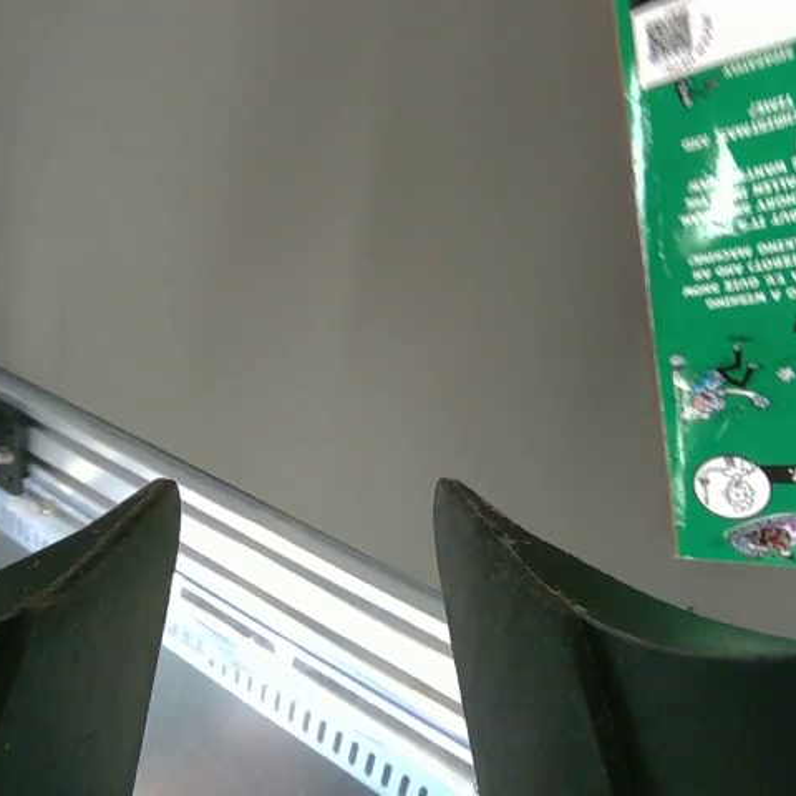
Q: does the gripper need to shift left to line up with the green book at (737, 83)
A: no
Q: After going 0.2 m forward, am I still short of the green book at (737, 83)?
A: no
